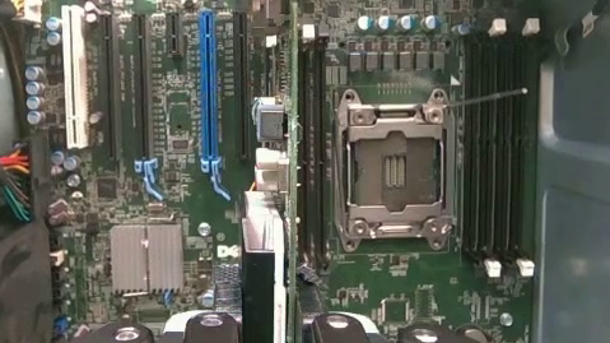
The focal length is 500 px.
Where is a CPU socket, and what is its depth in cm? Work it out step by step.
Position in the image: (389, 145)
Opposite edges: (391, 105), (393, 238)
Span in the image = sqrt((393 - 391)**2 + (238 - 105)**2) = 133 px
Real span ~ 8.3 cm
Depth = focal length * real span / span in the image = 500 * 8.3 / 133 = 31.2 cm
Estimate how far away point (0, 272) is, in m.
0.241
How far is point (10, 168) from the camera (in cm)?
28.2
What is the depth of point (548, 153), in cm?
30.6
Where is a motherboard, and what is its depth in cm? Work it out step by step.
Position in the image: (185, 88)
Opposite edges: (37, 127), (535, 127)
Span in the image = 535 - 37 = 498 px
Real span ~ 31.4 cm
Depth = focal length * real span / span in the image = 500 * 31.4 / 498 = 31.5 cm
